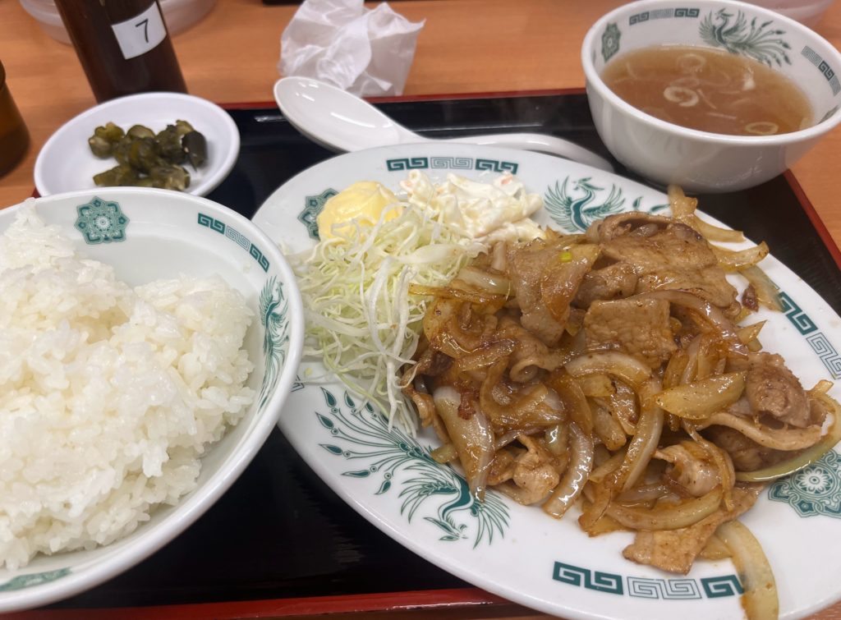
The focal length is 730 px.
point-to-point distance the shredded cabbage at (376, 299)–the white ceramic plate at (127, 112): 19.4 cm.
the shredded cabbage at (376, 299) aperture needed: 7.1 cm.
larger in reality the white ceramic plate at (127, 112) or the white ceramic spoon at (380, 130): The white ceramic spoon.
